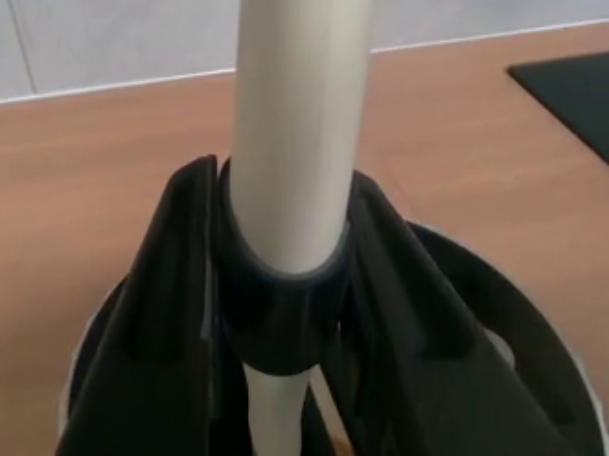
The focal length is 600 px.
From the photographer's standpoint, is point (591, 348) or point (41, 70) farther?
point (41, 70)

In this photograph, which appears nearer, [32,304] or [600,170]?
[32,304]

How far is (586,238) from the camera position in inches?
20.00

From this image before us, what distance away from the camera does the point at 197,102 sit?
0.599 metres

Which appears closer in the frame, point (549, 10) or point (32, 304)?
point (32, 304)

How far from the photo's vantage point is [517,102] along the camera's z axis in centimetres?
65.7

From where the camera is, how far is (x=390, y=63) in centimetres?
70.7

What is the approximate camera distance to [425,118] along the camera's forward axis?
0.620 meters

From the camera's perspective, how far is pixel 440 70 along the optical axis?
70.0 centimetres

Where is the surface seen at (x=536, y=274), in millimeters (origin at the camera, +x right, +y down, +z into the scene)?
(169, 34, 469)

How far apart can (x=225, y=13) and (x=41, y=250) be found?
33.2 centimetres

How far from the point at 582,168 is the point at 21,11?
0.552m

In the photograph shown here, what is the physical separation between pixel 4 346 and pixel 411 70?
1.704 feet

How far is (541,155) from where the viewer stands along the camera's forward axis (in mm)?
589

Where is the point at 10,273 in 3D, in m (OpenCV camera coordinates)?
(-0.213, 0.033, 0.410)

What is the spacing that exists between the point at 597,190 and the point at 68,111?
1.624 feet

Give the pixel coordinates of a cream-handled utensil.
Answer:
(308,37)

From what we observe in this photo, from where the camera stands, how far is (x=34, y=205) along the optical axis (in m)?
0.467
